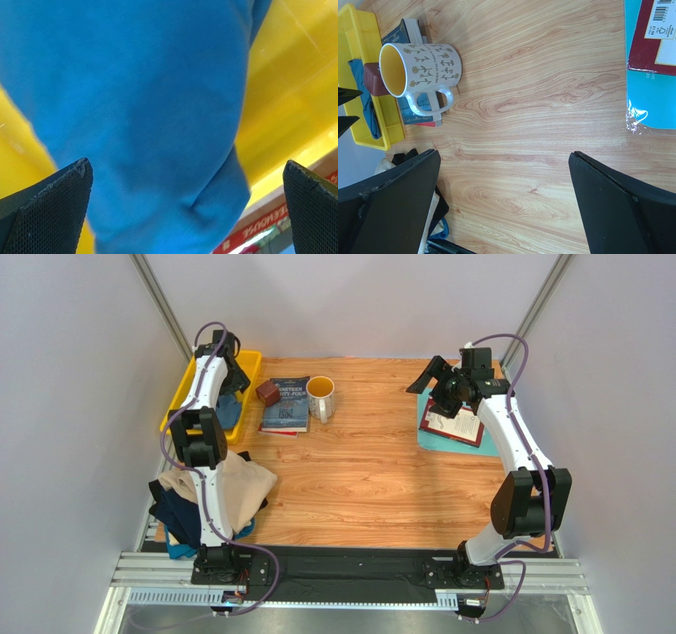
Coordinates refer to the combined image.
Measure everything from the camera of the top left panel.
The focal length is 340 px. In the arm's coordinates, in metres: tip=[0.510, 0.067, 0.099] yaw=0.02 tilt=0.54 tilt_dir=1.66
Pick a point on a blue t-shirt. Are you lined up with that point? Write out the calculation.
Blue t-shirt: pixel (115, 72)
Spot straight below the gripper: (188, 152)
Offset right in the picture ≈ -0.037 m
Offset up in the picture ≈ 0.034 m
Picture right, in the arm's axes = (cos(yaw), sin(yaw)) = (cos(0.02), sin(0.02)) = (1.000, 0.020)
Picture up, in the arm's axes = (-sin(yaw), cos(yaw)) = (-0.020, 1.000)
Move = offset right · picture right + offset up · picture up = -0.037 · (1.000, 0.020) + 0.034 · (-0.020, 1.000) = (-0.038, 0.033) m
New position = tip + move = (0.510, 0.067) + (-0.038, 0.033) = (0.472, 0.100) m
Distance to move = √((-0.038)² + 0.033²) = 0.050 m
Lined up (within 0.02 m)? 0.050 ≥ 0.02, so no
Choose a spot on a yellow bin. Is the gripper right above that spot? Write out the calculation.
Yellow bin: pixel (337, 33)
Spot straight below the gripper: (188, 152)
Offset right in the picture ≈ 0.085 m
Offset up in the picture ≈ 0.051 m
Picture right, in the arm's axes = (cos(yaw), sin(yaw)) = (cos(0.02), sin(0.02)) = (1.000, 0.020)
Picture up, in the arm's axes = (-sin(yaw), cos(yaw)) = (-0.020, 1.000)
Move = offset right · picture right + offset up · picture up = 0.085 · (1.000, 0.020) + 0.051 · (-0.020, 1.000) = (0.084, 0.053) m
New position = tip + move = (0.510, 0.067) + (0.084, 0.053) = (0.594, 0.120) m
Distance to move = √(0.084² + 0.053²) = 0.099 m
Lined up (within 0.02 m)? 0.099 ≥ 0.02, so no
